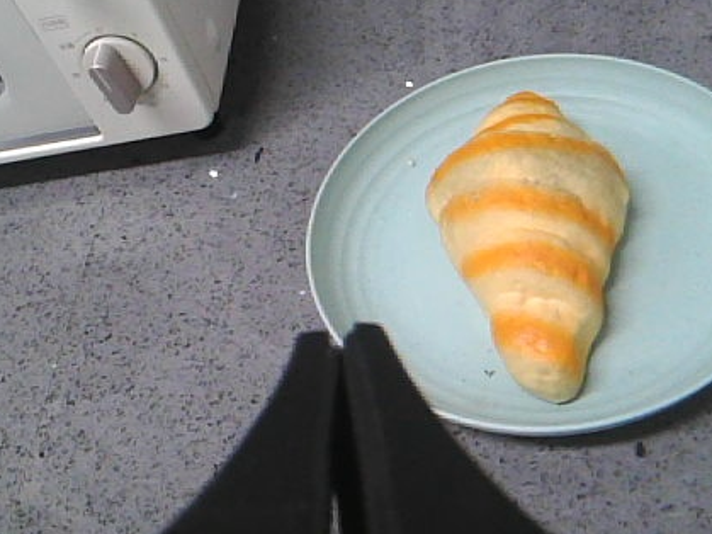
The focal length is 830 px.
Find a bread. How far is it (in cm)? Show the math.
Pixel: (531, 235)
Edges: (467, 285), (629, 201)
Size in the image = sqrt((629 - 467)^2 + (285 - 201)^2) = 182 px
Real size: about 7.5 cm
Depth = focal length * real size / size in the image = 830 * 7.5 / 182 = 34.2 cm
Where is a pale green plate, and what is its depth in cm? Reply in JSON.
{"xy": [700, 286], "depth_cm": 33.1}
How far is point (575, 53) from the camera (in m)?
0.448
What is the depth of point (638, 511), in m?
0.285
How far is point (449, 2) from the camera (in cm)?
51.2
